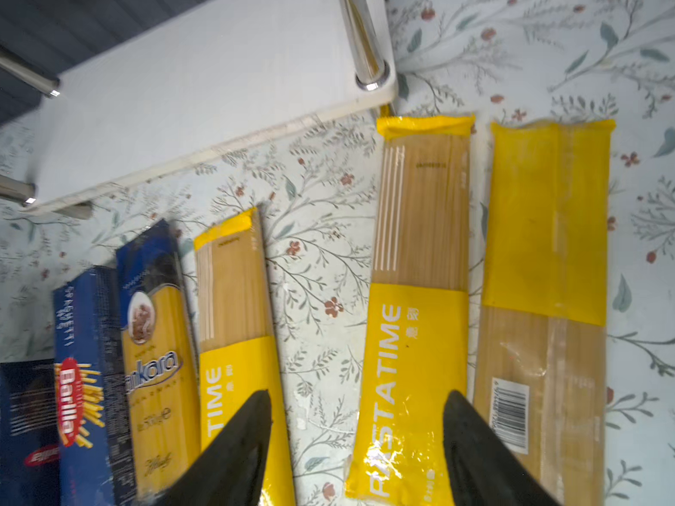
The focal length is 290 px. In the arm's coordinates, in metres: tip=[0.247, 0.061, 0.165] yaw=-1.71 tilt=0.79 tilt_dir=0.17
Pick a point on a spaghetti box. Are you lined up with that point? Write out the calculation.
Spaghetti box: at (97, 478)
Spot straight below the gripper: (408, 361)
Gap right in the picture ~ -0.296 m
Gap up in the picture ~ -0.102 m
Picture right, in the arm's axes = (cos(yaw), sin(yaw)) = (cos(-1.71), sin(-1.71)) = (-0.139, -0.990)
Picture up, in the arm's axes = (-sin(yaw), cos(yaw)) = (0.990, -0.139)
Move = gap right * picture right + gap up * picture up = -0.296 * (-0.139, -0.990) + (-0.102) * (0.990, -0.139) = (-0.060, 0.307) m
Target = tip + move = (0.247, 0.061) + (-0.060, 0.307) = (0.187, 0.368) m
Length of the move = sqrt((-0.060)**2 + 0.307**2) = 0.313 m
Lined up (within 0.02 m)? 0.313 >= 0.02, so no
